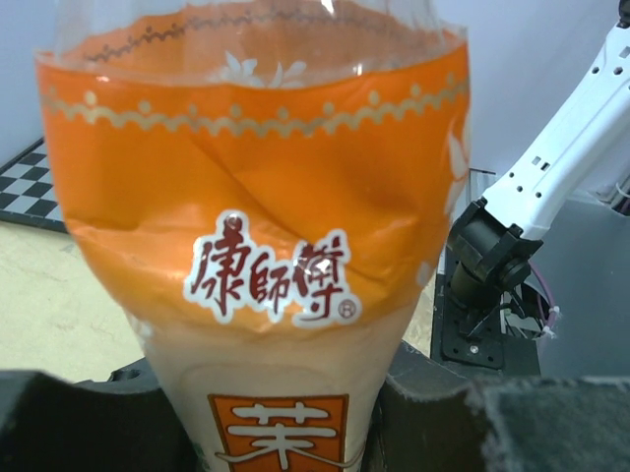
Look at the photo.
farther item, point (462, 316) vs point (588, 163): Point (462, 316)
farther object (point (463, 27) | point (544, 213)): Point (463, 27)
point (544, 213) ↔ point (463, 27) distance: 33.4 cm
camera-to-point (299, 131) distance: 4.7 cm
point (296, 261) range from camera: 5.1 cm
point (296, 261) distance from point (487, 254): 38.8 cm
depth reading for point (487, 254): 39.7 cm
